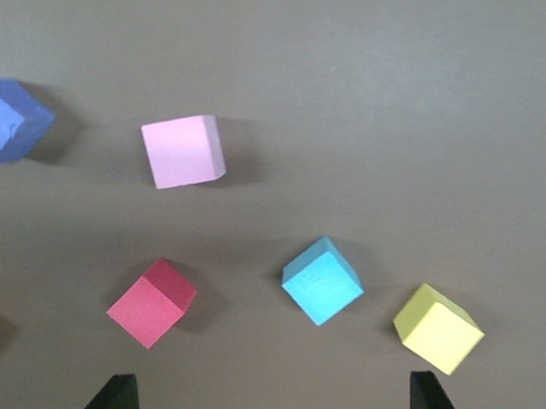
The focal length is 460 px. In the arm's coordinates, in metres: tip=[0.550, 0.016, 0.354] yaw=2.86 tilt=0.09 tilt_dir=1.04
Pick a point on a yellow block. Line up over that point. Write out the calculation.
Yellow block: pixel (436, 329)
Where the gripper would land: (299, 201)
Error right in the image ≈ 0.143 m
Error up in the image ≈ -0.128 m
Image right, in the arm's axes = (cos(yaw), sin(yaw)) = (cos(2.86), sin(2.86)) = (-0.961, 0.278)
Image up, in the arm's axes = (-sin(yaw), cos(yaw)) = (-0.278, -0.961)
Move = error right × image right + error up × image up = 0.143 × (-0.961, 0.278) + (-0.128) × (-0.278, -0.961) = (-0.102, 0.163) m
Goal = tip + move = (0.550, 0.016) + (-0.102, 0.163) = (0.448, 0.179) m
Distance to move = √((-0.102)² + 0.163²) = 0.192 m
Lined up already (within 0.02 m)? 0.192 ≥ 0.02, so no
